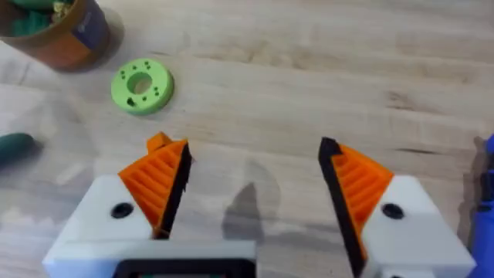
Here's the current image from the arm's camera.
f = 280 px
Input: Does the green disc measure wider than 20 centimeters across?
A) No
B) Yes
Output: A
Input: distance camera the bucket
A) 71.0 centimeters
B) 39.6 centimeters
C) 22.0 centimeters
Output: B
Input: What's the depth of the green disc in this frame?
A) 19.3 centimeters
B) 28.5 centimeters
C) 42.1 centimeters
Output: C
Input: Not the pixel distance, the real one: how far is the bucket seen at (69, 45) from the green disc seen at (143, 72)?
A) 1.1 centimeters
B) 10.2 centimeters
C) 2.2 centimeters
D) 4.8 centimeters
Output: B
